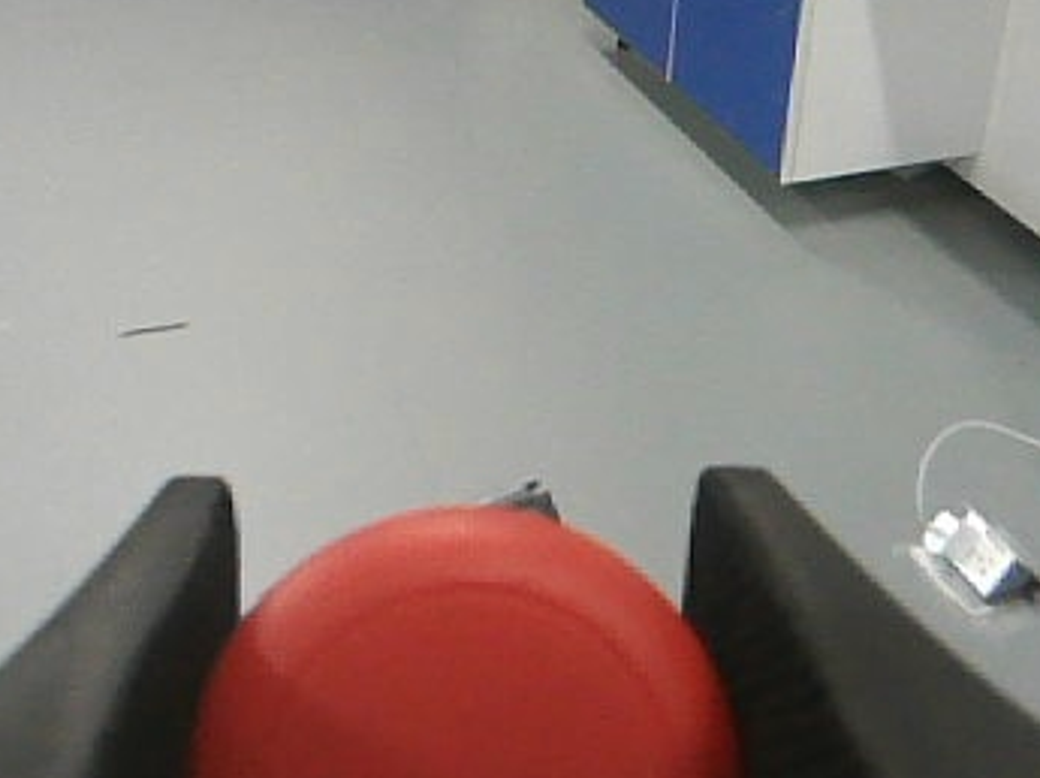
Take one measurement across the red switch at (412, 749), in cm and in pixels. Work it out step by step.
Physical span ≈ 3.7 cm
Opposite edges: (197, 749), (737, 749)
Span in pixels = 737 - 197 = 540 px
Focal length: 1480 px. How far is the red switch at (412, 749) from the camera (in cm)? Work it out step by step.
Depth = focal length · physical span / span in pixels = 1480 · 3.7 / 540 = 10.1 cm
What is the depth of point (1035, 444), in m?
1.770
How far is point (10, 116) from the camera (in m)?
2.588
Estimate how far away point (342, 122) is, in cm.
256.3
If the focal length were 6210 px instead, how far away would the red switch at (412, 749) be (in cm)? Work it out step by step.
Depth = focal length · physical span / span in pixels = 6210 · 3.7 / 540 = 42.5 cm
